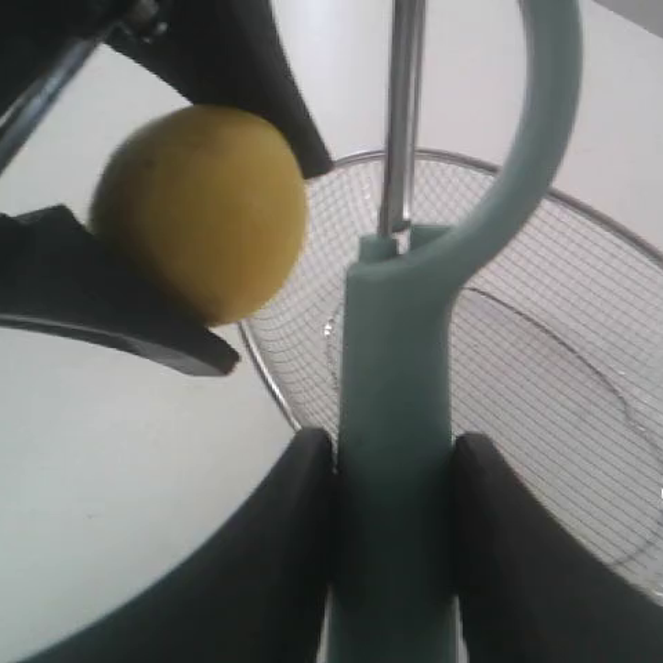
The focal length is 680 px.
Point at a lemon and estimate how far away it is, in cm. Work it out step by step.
Pixel: (200, 196)
Edge pixels: (131, 137), (292, 267)
Apparent size = sqrt((292 - 131)^2 + (267 - 137)^2) = 207 px
Actual size ≈ 5.2 cm
Depth = focal length * actual size / apparent size = 680 * 5.2 / 207 = 17.1 cm
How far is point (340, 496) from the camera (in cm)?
10.7
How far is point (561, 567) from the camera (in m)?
0.076
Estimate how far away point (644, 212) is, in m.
0.494
